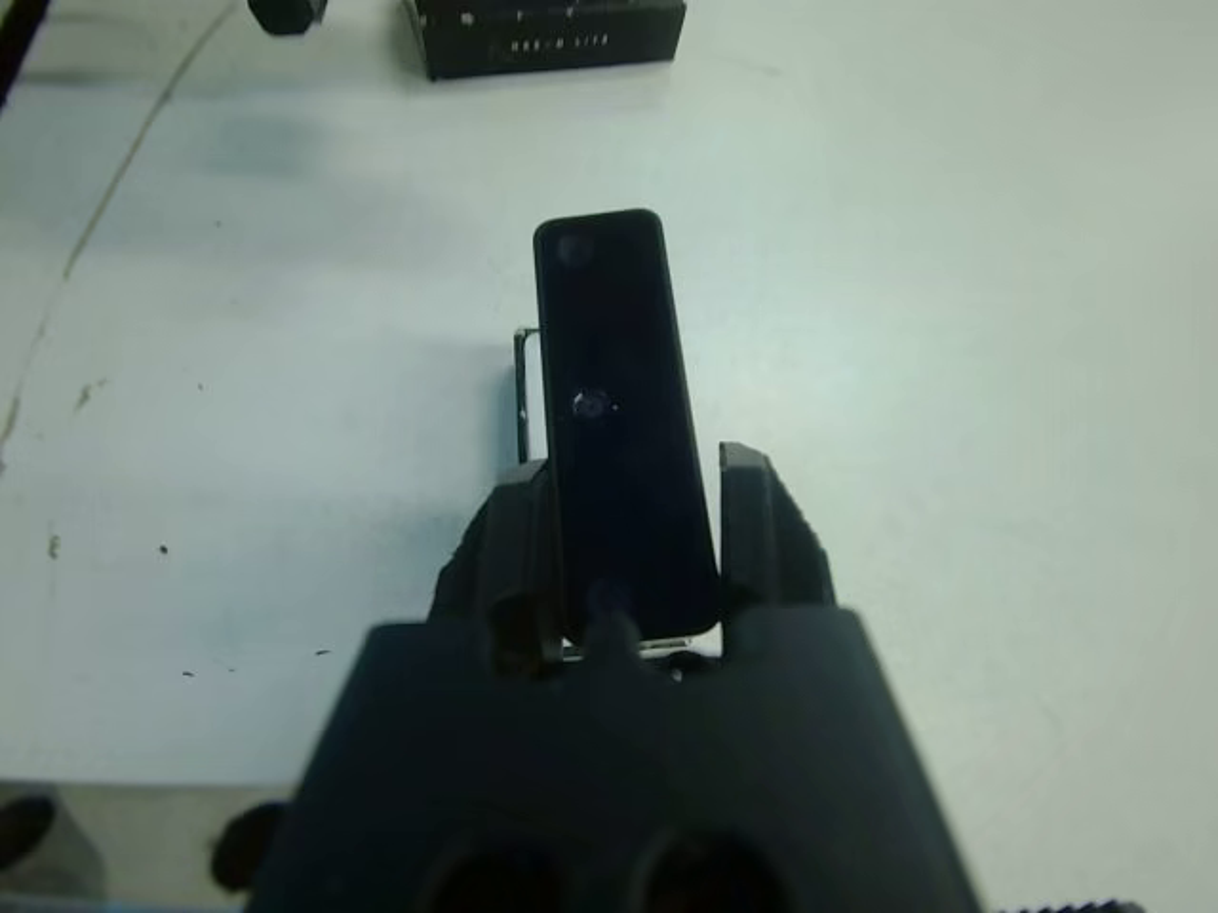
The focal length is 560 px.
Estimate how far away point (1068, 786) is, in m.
0.207
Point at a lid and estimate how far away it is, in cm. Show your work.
Pixel: (554, 35)
Endpoints: (419, 40), (678, 40)
Apparent size = 678 - 419 = 259 px
Real size ≈ 11.8 cm
Distance = focal length * real size / apparent size = 560 * 11.8 / 259 = 25.5 cm
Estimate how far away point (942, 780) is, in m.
0.200
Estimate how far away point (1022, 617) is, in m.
0.223
